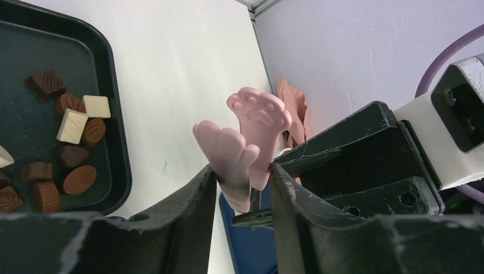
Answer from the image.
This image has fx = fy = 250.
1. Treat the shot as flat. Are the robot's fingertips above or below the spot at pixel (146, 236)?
Above
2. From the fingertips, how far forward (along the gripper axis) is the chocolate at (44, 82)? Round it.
13cm
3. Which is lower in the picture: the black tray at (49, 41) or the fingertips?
The fingertips
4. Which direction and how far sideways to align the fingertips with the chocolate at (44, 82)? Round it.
Left 21cm
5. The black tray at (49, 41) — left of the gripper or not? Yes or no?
Yes
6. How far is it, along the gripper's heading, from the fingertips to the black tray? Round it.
19cm
